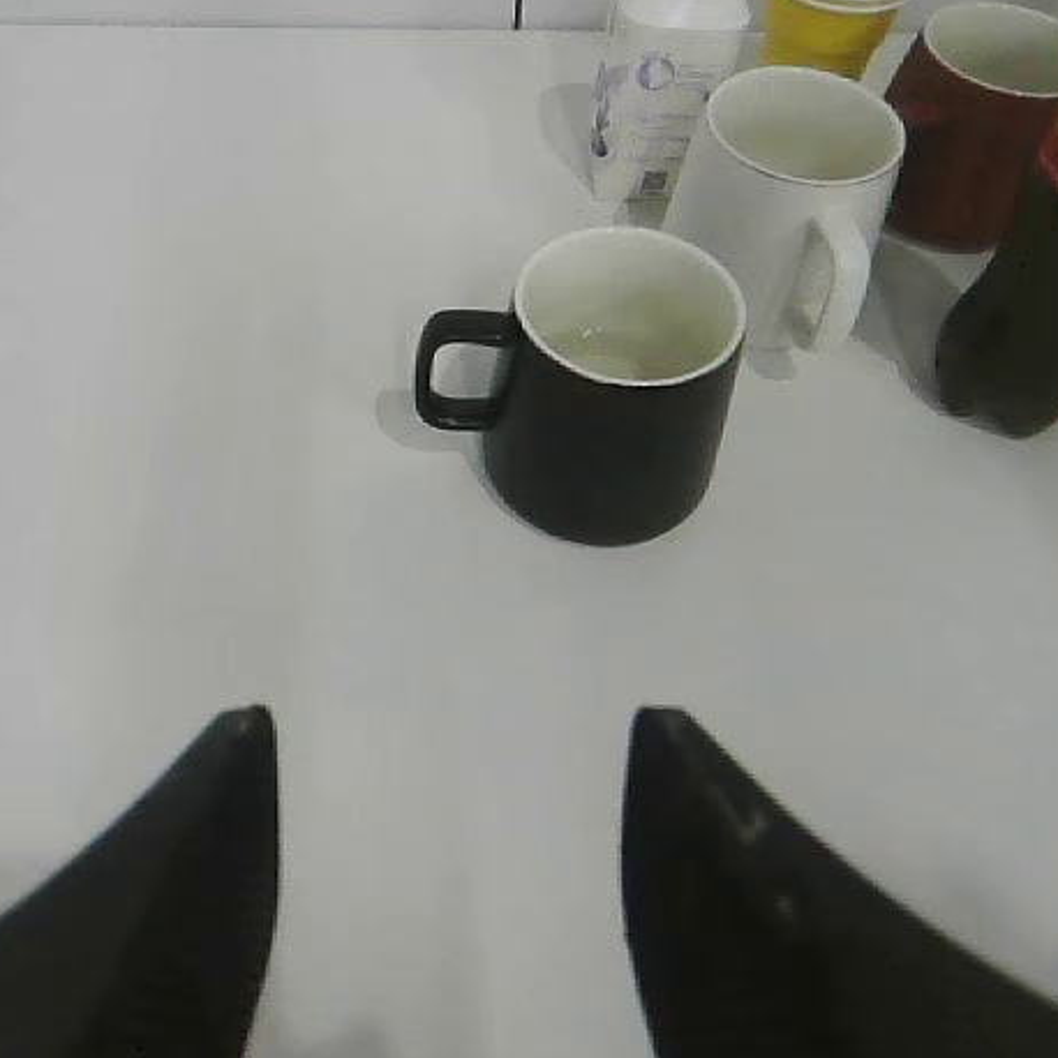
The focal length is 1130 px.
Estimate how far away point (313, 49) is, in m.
0.642
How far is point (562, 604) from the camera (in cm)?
40.9
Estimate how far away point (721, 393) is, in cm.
38.2
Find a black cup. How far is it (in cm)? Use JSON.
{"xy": [599, 416], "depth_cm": 37.5}
